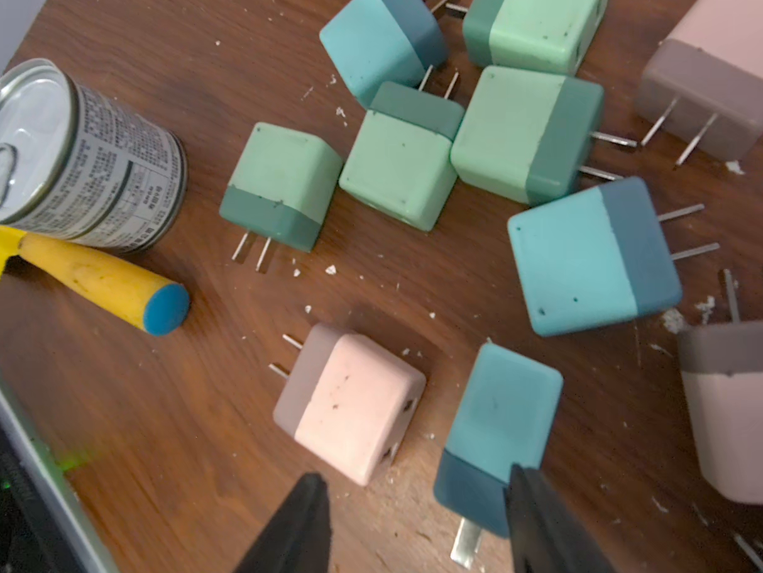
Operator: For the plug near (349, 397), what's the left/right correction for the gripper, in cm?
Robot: left by 2.2 centimetres
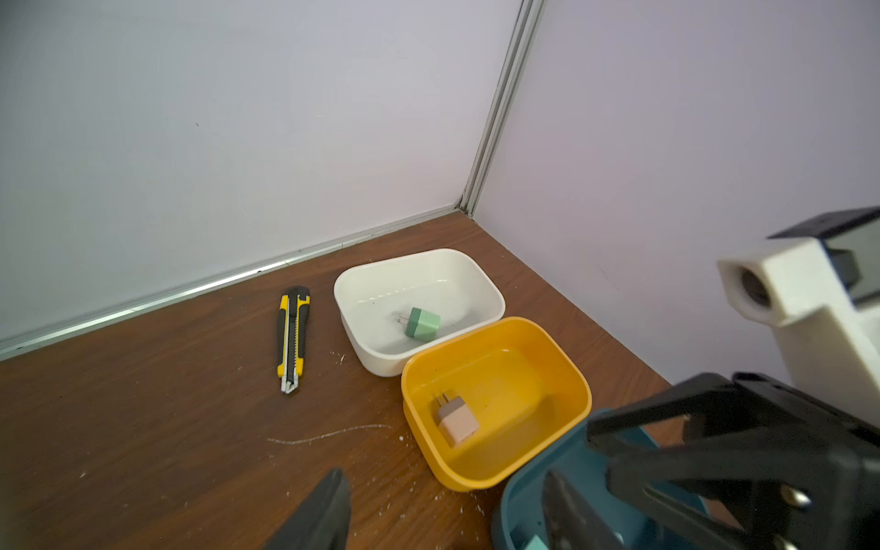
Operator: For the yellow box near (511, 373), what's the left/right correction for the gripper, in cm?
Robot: right by 11.1 centimetres
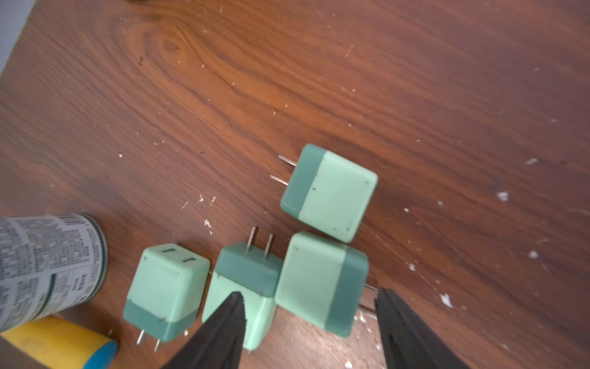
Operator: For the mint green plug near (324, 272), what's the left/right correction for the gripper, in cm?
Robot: right by 1.1 centimetres
